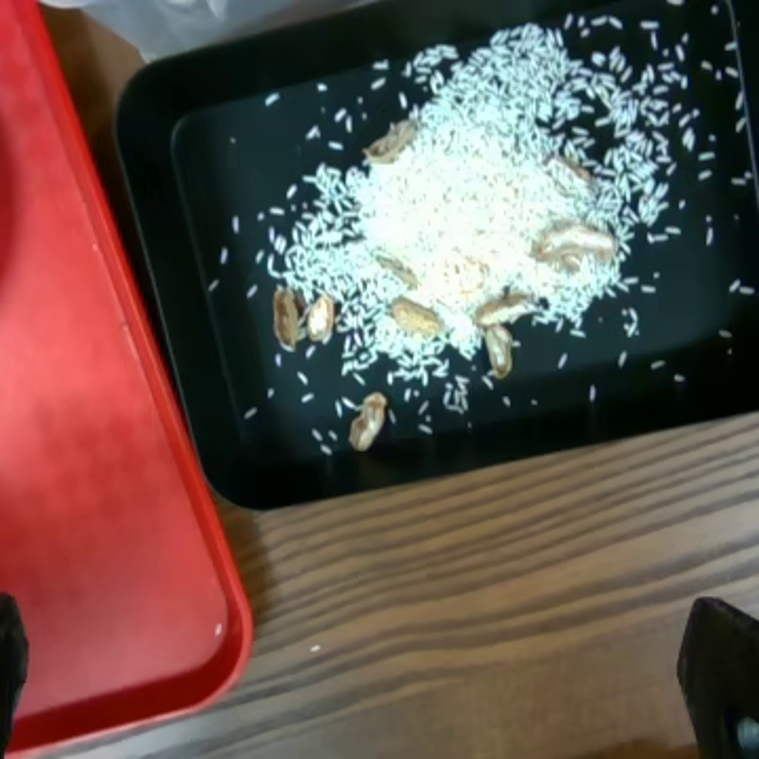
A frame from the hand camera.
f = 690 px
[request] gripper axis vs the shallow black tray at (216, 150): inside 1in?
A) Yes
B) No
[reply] B)
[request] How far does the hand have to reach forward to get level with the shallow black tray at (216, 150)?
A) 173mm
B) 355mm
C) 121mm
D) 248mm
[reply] D)
